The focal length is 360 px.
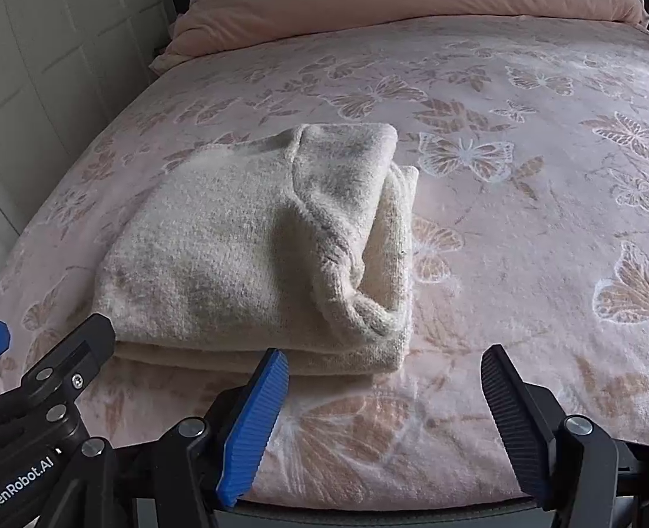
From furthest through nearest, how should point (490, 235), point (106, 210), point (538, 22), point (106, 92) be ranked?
point (106, 92)
point (538, 22)
point (106, 210)
point (490, 235)

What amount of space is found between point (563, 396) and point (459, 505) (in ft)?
0.348

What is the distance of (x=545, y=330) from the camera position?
0.792 feet

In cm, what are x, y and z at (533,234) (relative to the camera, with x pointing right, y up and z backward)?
(19.9, 2.9, -30.8)

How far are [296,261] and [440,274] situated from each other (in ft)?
0.435

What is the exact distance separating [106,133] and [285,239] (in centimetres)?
83.4

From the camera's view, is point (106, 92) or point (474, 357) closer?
point (474, 357)

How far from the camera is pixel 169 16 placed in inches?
65.13

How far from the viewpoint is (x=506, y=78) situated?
1.766ft

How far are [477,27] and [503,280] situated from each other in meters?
0.862

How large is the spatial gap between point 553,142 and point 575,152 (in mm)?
35

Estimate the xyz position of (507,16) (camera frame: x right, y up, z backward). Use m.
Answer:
(0.542, 0.795, -0.847)

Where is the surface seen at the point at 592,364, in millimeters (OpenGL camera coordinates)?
(196, -77, -209)

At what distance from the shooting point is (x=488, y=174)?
382 mm

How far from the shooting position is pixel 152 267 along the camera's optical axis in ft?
0.849

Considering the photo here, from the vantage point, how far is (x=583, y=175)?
34.5 cm

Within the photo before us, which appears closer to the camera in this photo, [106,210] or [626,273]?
[626,273]

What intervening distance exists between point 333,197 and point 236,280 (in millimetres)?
97

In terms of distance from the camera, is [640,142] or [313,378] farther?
[640,142]

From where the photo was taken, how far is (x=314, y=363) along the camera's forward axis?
245mm

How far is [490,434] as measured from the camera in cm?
20.6

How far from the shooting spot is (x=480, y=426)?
211mm

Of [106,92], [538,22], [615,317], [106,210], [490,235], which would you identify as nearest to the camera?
[615,317]
